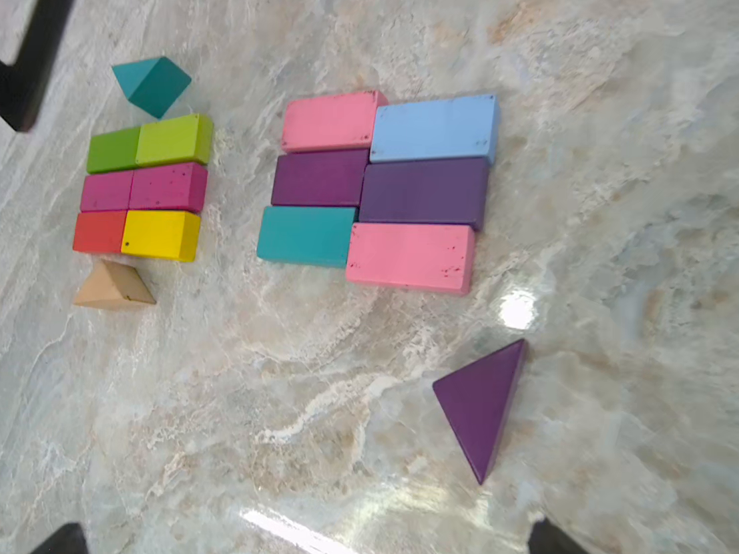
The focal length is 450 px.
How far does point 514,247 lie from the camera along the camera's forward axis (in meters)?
0.224

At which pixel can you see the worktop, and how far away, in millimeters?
[707,167], 202 millimeters

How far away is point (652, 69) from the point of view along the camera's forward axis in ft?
0.710

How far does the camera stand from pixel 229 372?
27.3cm

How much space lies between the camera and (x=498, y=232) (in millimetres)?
228

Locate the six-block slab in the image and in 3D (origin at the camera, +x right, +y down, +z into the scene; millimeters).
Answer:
(395, 187), at (11, -43, 237)

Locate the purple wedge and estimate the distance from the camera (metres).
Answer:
(482, 402), 0.190 metres

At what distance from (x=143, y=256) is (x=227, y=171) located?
84mm

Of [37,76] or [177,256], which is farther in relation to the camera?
[177,256]

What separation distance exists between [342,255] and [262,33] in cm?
17.4

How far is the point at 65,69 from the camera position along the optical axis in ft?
1.335

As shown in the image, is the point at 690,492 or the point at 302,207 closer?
the point at 690,492

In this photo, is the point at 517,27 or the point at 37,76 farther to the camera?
the point at 517,27

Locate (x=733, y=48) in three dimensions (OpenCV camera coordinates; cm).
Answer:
(14.6, -8.7, 20.6)

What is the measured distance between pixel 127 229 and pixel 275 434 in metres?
0.180

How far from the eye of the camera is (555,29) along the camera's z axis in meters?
0.235

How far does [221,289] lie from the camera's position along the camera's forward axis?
287mm

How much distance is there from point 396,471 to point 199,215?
20.4 cm

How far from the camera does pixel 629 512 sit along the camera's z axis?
0.190 meters

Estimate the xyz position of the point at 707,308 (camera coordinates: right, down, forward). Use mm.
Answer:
(130, 12, 193)
